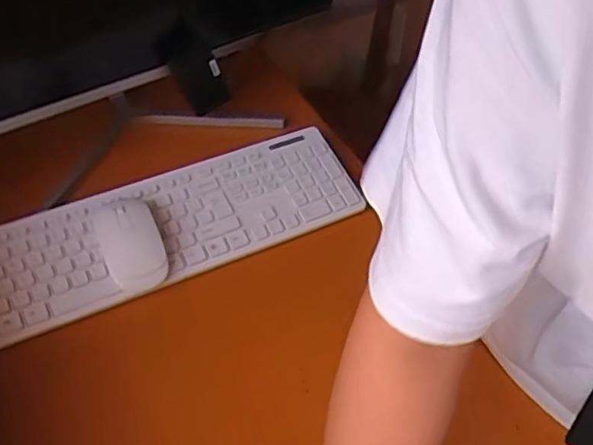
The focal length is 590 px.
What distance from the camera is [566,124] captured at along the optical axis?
8.40 inches

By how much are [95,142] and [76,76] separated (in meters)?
0.149

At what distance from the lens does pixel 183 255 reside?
61.6cm

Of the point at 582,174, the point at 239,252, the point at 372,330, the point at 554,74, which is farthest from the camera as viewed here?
the point at 239,252

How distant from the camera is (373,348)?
34.8cm

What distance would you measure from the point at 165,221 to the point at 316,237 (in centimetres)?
16.7

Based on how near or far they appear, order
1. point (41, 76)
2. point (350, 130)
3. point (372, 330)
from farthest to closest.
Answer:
point (350, 130)
point (41, 76)
point (372, 330)

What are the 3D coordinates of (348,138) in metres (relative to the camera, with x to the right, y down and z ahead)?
(0.114, -0.183, 1.321)

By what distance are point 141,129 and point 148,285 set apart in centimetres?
25.9

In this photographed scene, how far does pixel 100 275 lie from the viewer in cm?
59.4

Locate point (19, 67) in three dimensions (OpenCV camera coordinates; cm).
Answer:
(-35.2, -19.4, 76.0)

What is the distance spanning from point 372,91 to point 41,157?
31.87 inches

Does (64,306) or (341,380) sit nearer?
(341,380)

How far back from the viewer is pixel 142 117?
0.743 metres

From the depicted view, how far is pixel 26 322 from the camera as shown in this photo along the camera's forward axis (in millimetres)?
557

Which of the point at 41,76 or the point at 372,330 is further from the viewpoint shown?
the point at 41,76

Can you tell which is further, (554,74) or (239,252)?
(239,252)

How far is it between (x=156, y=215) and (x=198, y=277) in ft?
0.274

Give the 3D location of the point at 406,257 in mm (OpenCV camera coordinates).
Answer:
(55, 18, 296)

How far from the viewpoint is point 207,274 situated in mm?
620

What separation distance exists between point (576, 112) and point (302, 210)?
465 mm

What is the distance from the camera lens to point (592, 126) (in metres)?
0.211

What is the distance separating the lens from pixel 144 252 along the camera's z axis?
576mm
